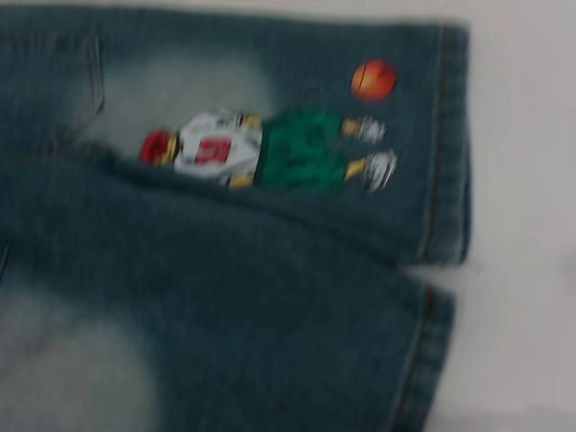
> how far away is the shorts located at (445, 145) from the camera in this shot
308 mm.
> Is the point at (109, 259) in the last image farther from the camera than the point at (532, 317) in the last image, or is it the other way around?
The point at (109, 259) in the last image.
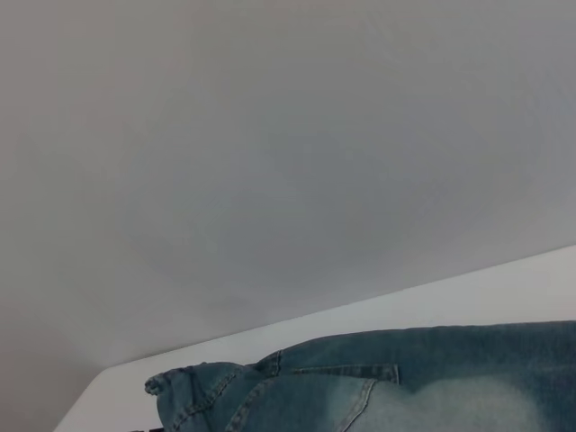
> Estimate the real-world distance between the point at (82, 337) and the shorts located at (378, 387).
486 mm.
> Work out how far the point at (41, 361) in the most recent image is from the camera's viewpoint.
819 mm.
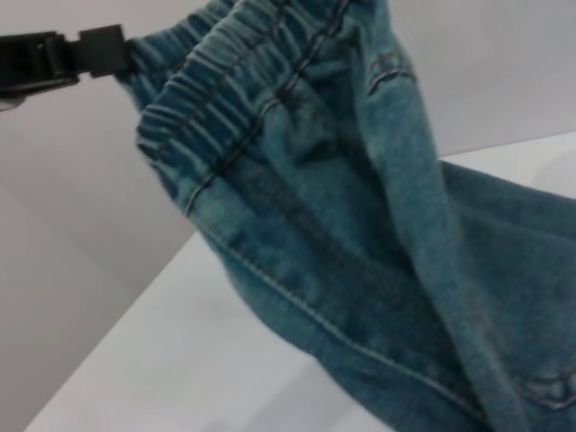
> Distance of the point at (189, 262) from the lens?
653 mm.
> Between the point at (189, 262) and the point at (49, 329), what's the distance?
351 mm.
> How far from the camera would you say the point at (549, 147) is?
380 mm.
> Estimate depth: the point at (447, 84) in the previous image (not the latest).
353 mm.
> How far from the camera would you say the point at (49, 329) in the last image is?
859 mm.
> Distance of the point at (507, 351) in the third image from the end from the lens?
258 mm.
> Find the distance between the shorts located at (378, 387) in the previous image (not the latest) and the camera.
390 mm.
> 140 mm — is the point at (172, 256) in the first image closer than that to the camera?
No.
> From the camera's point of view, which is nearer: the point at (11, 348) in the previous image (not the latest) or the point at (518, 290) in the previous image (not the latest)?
The point at (518, 290) in the previous image (not the latest).
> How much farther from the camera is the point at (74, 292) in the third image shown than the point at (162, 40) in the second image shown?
502 mm.
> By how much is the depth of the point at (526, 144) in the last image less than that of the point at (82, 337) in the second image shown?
333 mm.
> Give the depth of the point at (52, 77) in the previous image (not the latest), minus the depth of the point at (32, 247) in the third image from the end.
109 mm.
